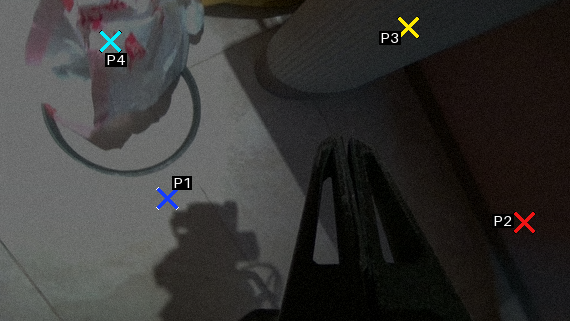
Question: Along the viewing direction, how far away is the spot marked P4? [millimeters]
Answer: about 385 mm

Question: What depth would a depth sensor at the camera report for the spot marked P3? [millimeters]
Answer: about 410 mm

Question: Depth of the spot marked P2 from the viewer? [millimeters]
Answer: about 800 mm

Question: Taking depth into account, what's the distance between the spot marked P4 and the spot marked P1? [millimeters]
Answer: about 388 mm

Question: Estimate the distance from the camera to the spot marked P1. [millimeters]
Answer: about 720 mm

